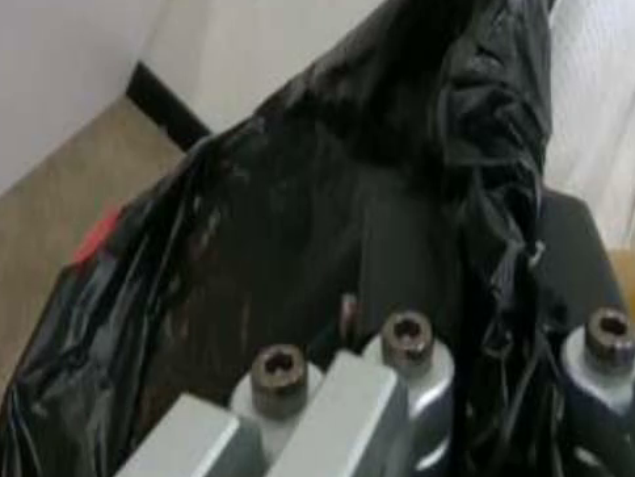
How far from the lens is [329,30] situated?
37.42 inches

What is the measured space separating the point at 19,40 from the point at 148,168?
355 millimetres

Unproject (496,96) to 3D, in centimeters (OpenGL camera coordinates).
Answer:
(3.1, 1.8, -10.5)

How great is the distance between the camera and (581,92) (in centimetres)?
13.0

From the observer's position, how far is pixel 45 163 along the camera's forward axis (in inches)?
33.91

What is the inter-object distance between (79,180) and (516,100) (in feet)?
2.775

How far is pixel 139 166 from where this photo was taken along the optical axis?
969 millimetres

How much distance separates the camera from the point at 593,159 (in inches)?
5.57

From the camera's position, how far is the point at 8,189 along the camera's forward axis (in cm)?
80.3

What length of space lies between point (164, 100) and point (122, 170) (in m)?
0.132

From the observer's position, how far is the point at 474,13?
4.38 inches

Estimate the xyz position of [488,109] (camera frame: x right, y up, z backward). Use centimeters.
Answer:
(2.9, 1.7, -10.6)

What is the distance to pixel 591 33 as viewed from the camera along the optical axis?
4.97 inches

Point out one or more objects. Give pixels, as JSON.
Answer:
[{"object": "bunched black bag liner", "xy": [396, 147]}]
